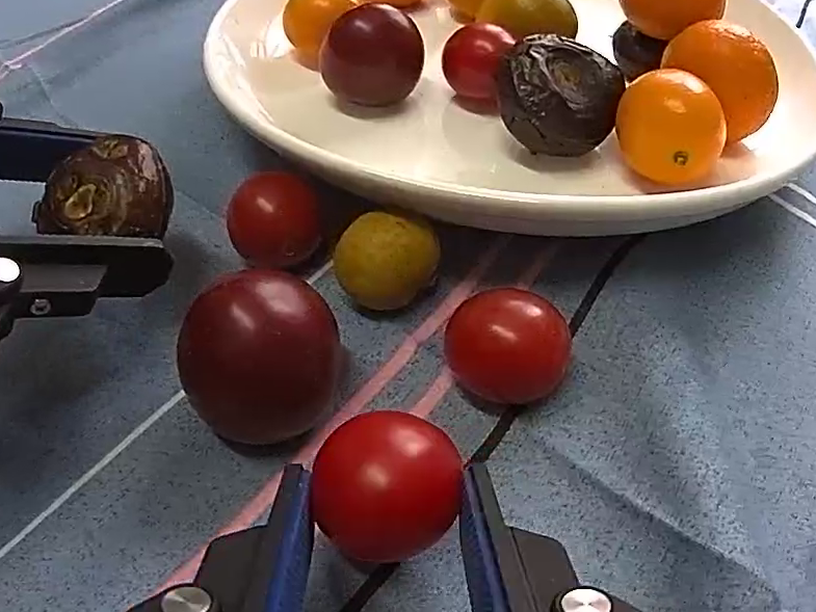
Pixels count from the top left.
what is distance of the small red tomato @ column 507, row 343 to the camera about 146 millimeters
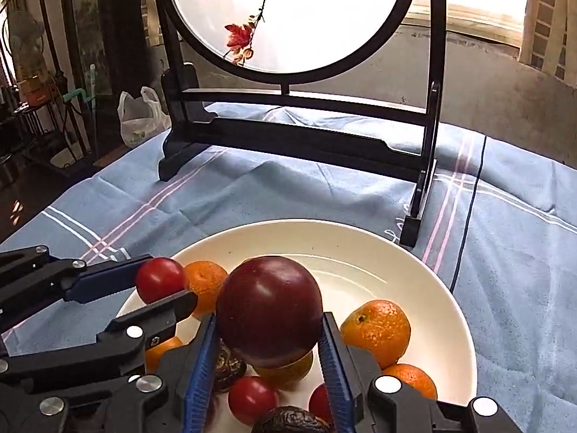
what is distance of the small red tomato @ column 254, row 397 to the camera about 179 millimeters
